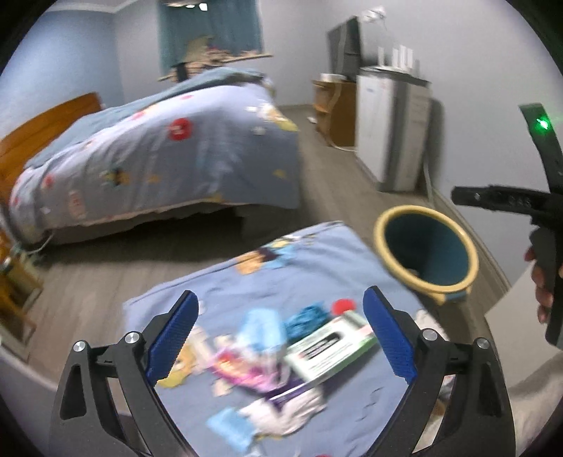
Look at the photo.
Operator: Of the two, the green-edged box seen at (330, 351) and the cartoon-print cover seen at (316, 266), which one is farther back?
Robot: The cartoon-print cover.
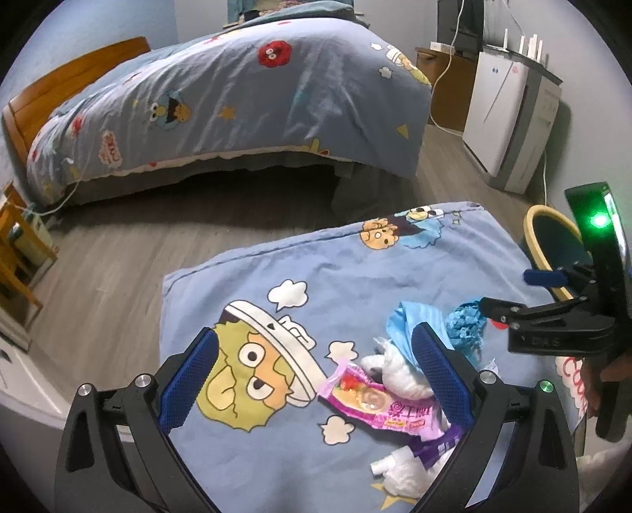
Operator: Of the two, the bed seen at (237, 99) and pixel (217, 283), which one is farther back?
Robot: The bed seen at (237, 99).
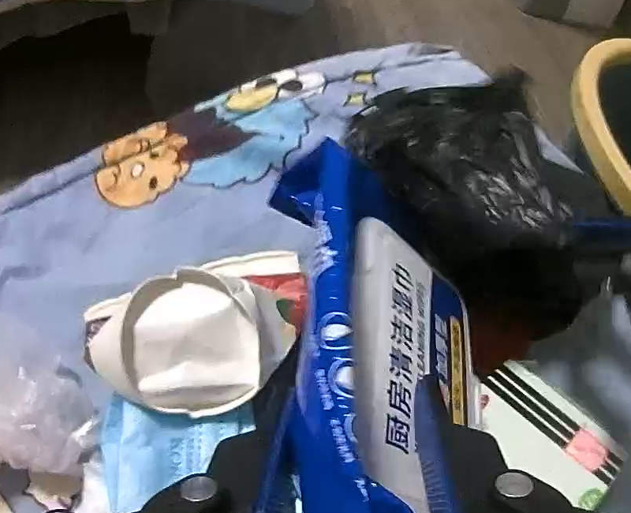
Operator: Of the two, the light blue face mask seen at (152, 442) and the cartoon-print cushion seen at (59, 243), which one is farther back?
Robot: The cartoon-print cushion.
